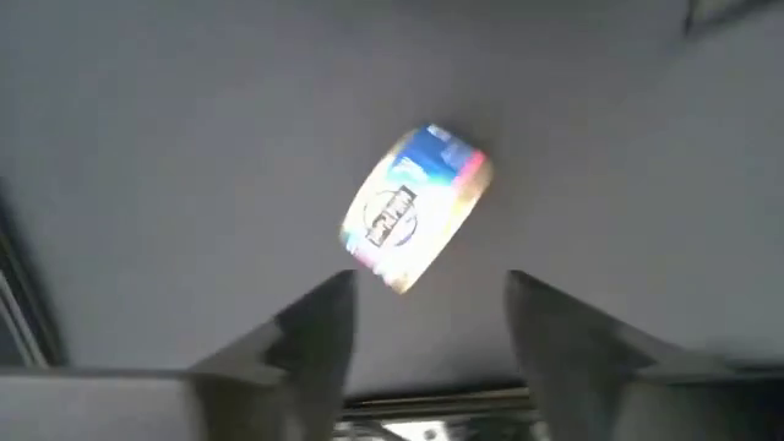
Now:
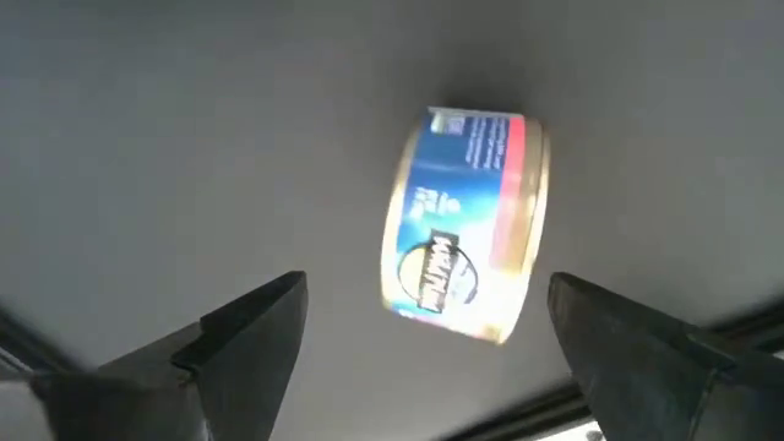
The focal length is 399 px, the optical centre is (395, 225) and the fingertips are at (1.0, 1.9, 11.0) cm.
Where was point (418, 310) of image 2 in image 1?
[363, 240]
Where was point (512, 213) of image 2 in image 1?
[452, 200]
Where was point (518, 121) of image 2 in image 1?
[480, 155]
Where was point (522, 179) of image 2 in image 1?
[466, 188]
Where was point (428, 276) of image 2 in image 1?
[385, 214]
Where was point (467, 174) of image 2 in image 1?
[437, 164]
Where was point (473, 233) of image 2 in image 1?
[427, 197]
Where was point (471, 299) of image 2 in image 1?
[403, 243]
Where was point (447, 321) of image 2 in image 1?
[378, 258]
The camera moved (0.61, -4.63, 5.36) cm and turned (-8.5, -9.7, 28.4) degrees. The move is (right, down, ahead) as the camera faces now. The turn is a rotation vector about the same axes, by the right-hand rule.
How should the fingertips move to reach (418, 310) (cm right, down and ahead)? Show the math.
Match in image 1: (363, 240)
Lens distortion: small
With the camera's turn undone = (363, 240) rotated by (8.5, 9.7, -28.4) degrees = (425, 180)
Shift in y = 180 - 310 = -130 px
Pixels from centre = 180 - 225 = -45 px
Depth = (focal length * move down - pixels from centre * move ahead) / shift = (399 * (-4.63) - (-45) * 5.36) / (-130) = (-1847.37 - (-241.2)) / (-130) = -1606.17 / (-130) = 12.4 cm
Right of the camera = (x - centre x) * depth / focal length = (418 - 395) * 12.4 / 399 = 0.7 cm
Down from the camera = (y - centre y) * depth / focal length = (310 - 225) * 12.4 / 399 = 2.6 cm
From the fingertips = (right, down, depth) - fingertips = (0.7, 2.6, 12.4) - (1.0, 1.9, 11.0) = (-0.3, 0.7, 1.4) cm
If I closed now, would that point be between the fingertips? maybe
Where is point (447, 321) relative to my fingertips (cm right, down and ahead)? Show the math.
Match in image 1: (378, 258)
Lens distortion: small
With the camera's turn undone = (378, 258) rotated by (8.5, 9.7, -28.4) degrees = (447, 189)
Shift in y = 189 - 321 = -132 px
Pixels from centre = 189 - 225 = -36 px
Depth = (focal length * move down - pixels from centre * move ahead) / shift = (399 * (-4.63) - (-36) * 5.36) / (-132) = (-1847.37 - (-192.96)) / (-132) = -1654.41 / (-132) = 12.5 cm
Right of the camera = (x - centre x) * depth / focal length = (447 - 395) * 12.5 / 399 = 1.6 cm
Down from the camera = (y - centre y) * depth / focal length = (321 - 225) * 12.5 / 399 = 3.0 cm
From the fingertips = (right, down, depth) - fingertips = (1.6, 3.0, 12.5) - (1.0, 1.9, 11.0) = (0.6, 1.1, 1.5) cm
If I closed now, would that point be between the fingertips? maybe
